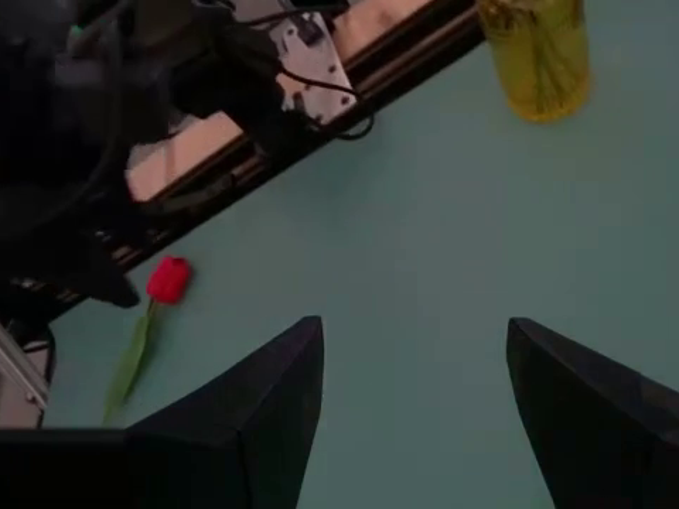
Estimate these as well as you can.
1. Q: how far are the fingertips from the leaf at (132,361)? Roughly is fine.
41 centimetres
2. Q: how far are the fingertips from the yellow vase? Roughly is fine.
25 centimetres
